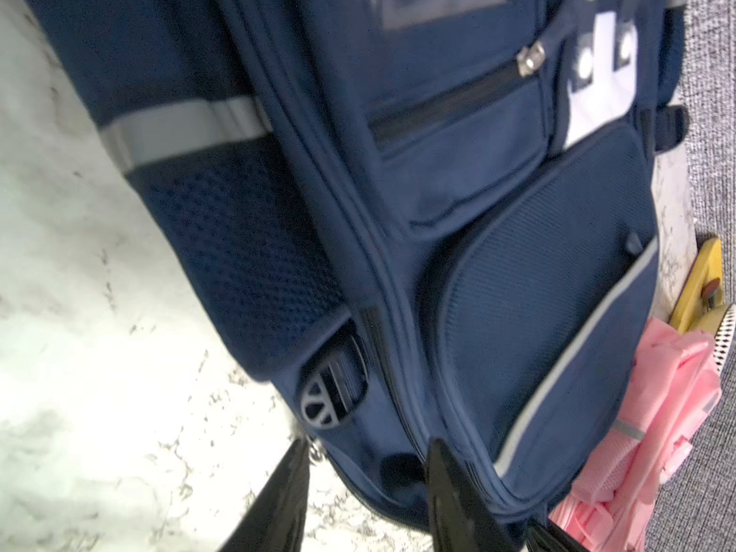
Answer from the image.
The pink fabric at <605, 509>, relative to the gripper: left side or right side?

right

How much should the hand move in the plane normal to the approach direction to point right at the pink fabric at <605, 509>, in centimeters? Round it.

right by 25 cm and down by 26 cm

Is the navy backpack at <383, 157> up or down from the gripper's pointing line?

up

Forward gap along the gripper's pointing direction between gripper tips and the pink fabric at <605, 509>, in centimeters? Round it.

12 cm

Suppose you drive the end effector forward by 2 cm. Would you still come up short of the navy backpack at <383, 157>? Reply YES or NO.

YES

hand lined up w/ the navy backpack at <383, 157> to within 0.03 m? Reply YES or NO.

NO

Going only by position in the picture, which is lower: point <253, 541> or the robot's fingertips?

point <253, 541>

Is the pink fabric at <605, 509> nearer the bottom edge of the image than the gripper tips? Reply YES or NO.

YES

